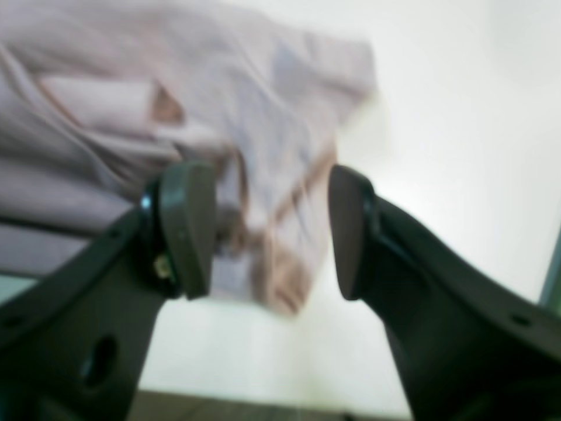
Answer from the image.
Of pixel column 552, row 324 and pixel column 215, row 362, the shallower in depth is pixel column 552, row 324.
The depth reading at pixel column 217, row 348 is 17.8 cm.
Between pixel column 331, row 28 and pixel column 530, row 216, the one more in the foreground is pixel column 331, row 28.
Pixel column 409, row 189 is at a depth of 18.3 cm.
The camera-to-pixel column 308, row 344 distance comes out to 18.6 cm.
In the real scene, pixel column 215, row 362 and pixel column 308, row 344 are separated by 5.4 cm, point to point.
